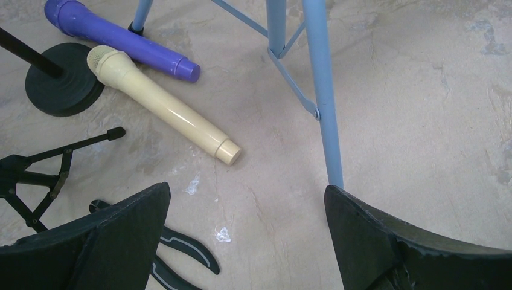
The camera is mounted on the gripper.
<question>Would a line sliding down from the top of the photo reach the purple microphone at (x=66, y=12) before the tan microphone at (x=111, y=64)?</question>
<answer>yes</answer>
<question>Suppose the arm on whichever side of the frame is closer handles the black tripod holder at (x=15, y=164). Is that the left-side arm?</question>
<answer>yes</answer>
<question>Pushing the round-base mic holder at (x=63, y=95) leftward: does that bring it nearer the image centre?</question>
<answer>no</answer>
